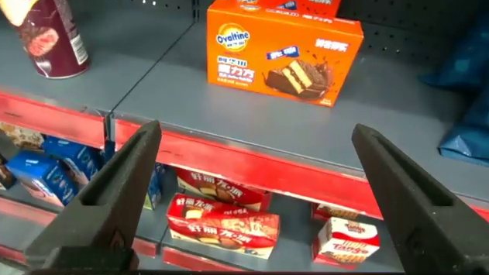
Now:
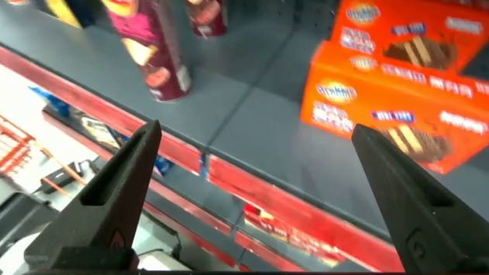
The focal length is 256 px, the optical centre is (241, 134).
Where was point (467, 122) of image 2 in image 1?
[334, 43]
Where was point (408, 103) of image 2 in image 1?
[290, 36]
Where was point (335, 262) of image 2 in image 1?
[270, 249]
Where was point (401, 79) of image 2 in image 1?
[279, 14]
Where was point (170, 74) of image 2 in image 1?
[60, 39]
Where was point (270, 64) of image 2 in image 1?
[173, 45]
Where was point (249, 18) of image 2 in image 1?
[150, 15]
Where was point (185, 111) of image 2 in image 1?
[83, 83]
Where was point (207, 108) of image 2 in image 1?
[109, 80]
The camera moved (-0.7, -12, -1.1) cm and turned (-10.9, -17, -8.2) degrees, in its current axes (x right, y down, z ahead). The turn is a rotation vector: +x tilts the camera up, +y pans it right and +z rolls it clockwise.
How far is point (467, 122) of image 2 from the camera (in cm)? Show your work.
In image 1: (334, 43)
Lens distortion: small
With the camera's turn undone = (334, 43) rotated by (10.9, 17, 8.2) degrees = (471, -16)
Disparity in y = -16 - 122 = -138 px
Pixels from centre = -16 - 134 = -150 px
Depth = (focal length * move down - pixels from centre * move ahead) / disparity = (256 * (-12) - (-150) * (-1.1)) / (-138) = (-3072 - 165) / (-138) = -3237 / (-138) = 23.5 cm
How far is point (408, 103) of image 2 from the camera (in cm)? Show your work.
In image 1: (290, 36)
Lens distortion: small
With the camera's turn undone = (290, 36) rotated by (10.9, 17, 8.2) degrees = (408, -26)
Disparity in y = -26 - 103 = -129 px
Pixels from centre = -26 - 134 = -160 px
Depth = (focal length * move down - pixels from centre * move ahead) / disparity = (256 * (-12) - (-160) * (-1.1)) / (-129) = (-3072 - 176) / (-129) = -3248 / (-129) = 25.2 cm
